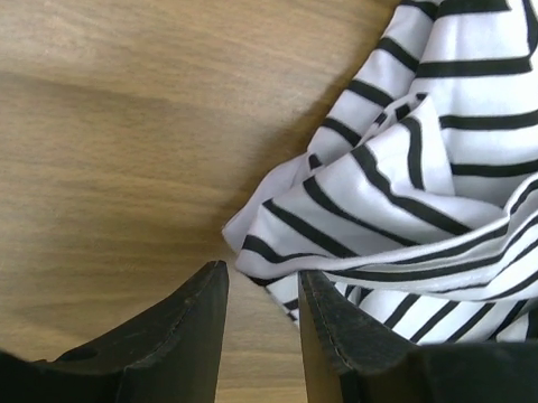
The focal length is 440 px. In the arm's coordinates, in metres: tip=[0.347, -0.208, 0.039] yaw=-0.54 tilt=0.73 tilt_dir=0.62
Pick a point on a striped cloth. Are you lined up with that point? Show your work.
Striped cloth: at (508, 156)
Spot straight below the gripper: (255, 265)
Gap right in the picture: about 0.084 m
Gap up in the picture: about 0.037 m
Picture right, in the arm's axes = (cos(yaw), sin(yaw)) = (cos(-0.54), sin(-0.54)) = (0.858, -0.514)
Picture up, in the arm's axes = (-sin(yaw), cos(yaw)) = (0.514, 0.858)
Move = gap right * picture right + gap up * picture up = 0.084 * (0.858, -0.514) + 0.037 * (0.514, 0.858) = (0.091, -0.011) m
Target = tip + move = (0.347, -0.208) + (0.091, -0.011) = (0.438, -0.219) m
Distance to move = sqrt(0.091^2 + (-0.011)^2) = 0.092 m
Lined up (within 0.02 m)? 0.092 >= 0.02, so no
